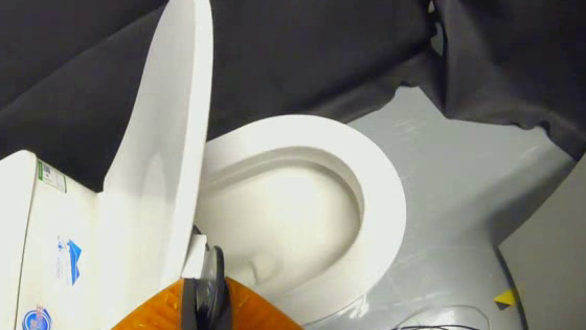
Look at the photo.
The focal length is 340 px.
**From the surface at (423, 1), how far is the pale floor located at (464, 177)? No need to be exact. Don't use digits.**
sixty-one centimetres

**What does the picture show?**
A white toilet with its lid raised stands on a grey floor, with black cloth behind it and an orange gripper at the bottom edge.

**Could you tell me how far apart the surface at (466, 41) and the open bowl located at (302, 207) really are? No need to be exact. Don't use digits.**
seventy-six centimetres

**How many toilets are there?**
Just one

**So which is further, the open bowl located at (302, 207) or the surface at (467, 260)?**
the surface at (467, 260)

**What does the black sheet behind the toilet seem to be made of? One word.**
Fabric

